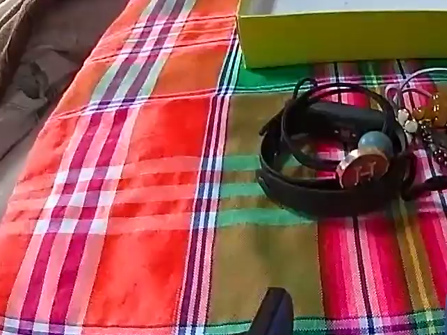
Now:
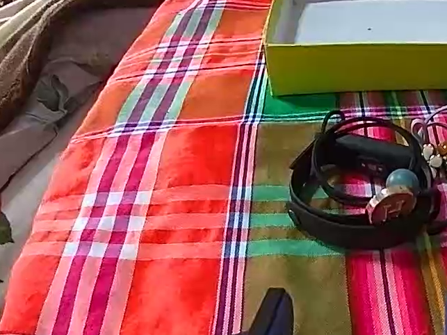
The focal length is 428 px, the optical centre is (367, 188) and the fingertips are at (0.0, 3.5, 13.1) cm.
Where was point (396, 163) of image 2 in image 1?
[369, 127]
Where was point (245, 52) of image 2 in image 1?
[220, 28]
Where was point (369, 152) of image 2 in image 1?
[342, 118]
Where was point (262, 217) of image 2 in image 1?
[232, 187]
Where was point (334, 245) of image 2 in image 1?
[306, 213]
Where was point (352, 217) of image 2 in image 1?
[322, 182]
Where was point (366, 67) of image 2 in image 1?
[341, 36]
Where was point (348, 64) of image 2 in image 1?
[323, 33]
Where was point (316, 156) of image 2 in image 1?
[286, 122]
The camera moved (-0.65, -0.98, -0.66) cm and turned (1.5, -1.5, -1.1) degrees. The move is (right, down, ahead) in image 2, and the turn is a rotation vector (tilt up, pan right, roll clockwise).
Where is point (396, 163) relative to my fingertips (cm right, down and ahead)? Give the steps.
Same point in image 1: (369, 127)
Lens distortion: small
Without the rotation = (369, 127) rotated by (-1.5, 1.5, 1.1) degrees = (381, 139)
Parallax in y = 139 − 163 = -24 px
Pixels from centre = 139 − 188 = -49 px
Depth = (focal length × move down − pixels from centre × move ahead) ÷ parallax = (428 × (-0.98) − (-49) × (-0.66)) ÷ (-24) = (-419.44 − 32.34) ÷ (-24) = -451.78 ÷ (-24) = 18.8 cm
Right of the camera = (x − centre x) × depth ÷ focal length = (396 − 367) × 18.8 ÷ 428 = 1.3 cm
Down from the camera = (y − centre y) × depth ÷ focal length = (163 − 188) × 18.8 ÷ 428 = -1.1 cm
Offset = (right, down, depth) − fingertips = (1.3, -1.1, 18.8) − (0.0, 3.5, 13.1) = (1.3, -4.6, 5.7) cm
Between the fingers? no
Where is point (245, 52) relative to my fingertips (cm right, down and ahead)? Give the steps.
Same point in image 1: (220, 28)
Lens distortion: too large to triangulate
Depth by eye ≈ 28.5 cm
Right of the camera ≈ -8.7 cm
Down from the camera ≈ -9.7 cm
Offset = (right, down, depth) − fingertips = (-8.7, -9.7, 28.5) − (0.0, 3.5, 13.1) = (-8.7, -13.2, 15.4) cm
Between the fingers? no
